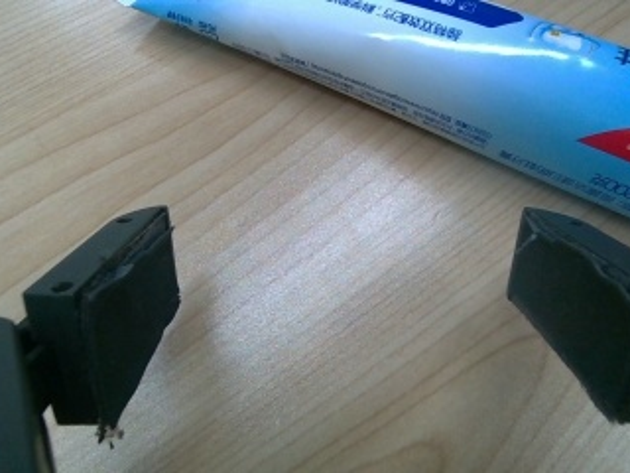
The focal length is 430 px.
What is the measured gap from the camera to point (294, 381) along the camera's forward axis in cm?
10.7

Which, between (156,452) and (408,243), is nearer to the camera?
(156,452)

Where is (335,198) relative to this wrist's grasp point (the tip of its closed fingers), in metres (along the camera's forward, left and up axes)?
(0.015, 0.004, 0.013)

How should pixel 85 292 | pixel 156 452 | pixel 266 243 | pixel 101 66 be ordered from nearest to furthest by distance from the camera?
pixel 85 292
pixel 156 452
pixel 266 243
pixel 101 66

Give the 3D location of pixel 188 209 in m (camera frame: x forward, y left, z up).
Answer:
(0.124, 0.037, 0.008)

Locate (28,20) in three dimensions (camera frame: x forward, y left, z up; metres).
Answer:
(0.151, 0.102, 0.077)

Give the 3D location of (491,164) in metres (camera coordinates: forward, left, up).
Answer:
(0.132, -0.055, 0.022)

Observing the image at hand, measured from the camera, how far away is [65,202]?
0.124m

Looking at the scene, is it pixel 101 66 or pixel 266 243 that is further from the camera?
pixel 101 66

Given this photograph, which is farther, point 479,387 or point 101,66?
point 101,66

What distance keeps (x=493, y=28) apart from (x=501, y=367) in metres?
0.087

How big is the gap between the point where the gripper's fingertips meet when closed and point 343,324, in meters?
0.021

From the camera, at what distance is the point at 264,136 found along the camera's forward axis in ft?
0.439

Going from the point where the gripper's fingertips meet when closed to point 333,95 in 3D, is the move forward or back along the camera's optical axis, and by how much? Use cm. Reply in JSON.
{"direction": "forward", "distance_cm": 2.9}

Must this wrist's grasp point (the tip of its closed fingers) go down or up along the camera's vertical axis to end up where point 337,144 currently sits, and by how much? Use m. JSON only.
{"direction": "up", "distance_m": 0.031}

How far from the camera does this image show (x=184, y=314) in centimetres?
11.2

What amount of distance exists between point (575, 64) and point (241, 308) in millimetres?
103

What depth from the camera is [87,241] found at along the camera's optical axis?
7.7 centimetres

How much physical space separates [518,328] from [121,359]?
96 millimetres

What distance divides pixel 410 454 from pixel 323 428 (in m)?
0.021

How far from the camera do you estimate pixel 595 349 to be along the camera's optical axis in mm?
74

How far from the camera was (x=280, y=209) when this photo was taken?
0.124 meters

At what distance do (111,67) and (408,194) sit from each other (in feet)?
0.352

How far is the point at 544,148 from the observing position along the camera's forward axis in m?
0.109

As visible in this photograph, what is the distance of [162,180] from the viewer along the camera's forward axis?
12.7cm

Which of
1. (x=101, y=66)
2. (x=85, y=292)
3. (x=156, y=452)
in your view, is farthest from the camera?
(x=101, y=66)
